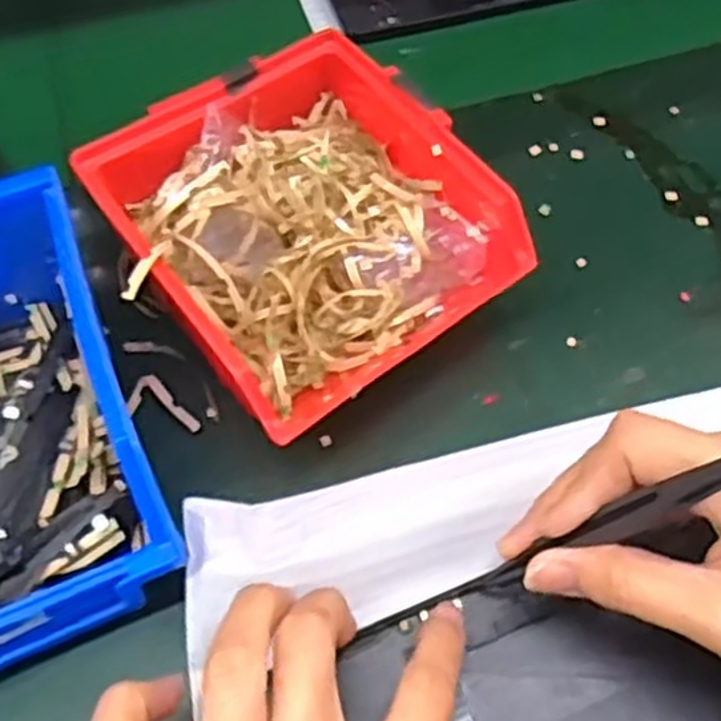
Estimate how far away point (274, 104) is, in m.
0.307
